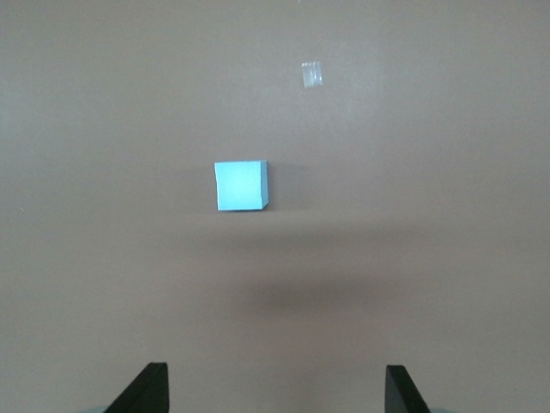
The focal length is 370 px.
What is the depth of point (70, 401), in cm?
63.5
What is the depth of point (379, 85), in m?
0.494
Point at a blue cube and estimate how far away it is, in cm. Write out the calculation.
Position in the image: (243, 186)
Endpoints: (216, 187), (267, 185)
Apparent size = √((267 - 216)² + (187 - 185)²) = 51 px
Actual size ≈ 6.8 cm
Distance = focal length × actual size / apparent size = 370 × 6.8 / 51 = 49.3 cm
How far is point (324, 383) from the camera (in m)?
0.601
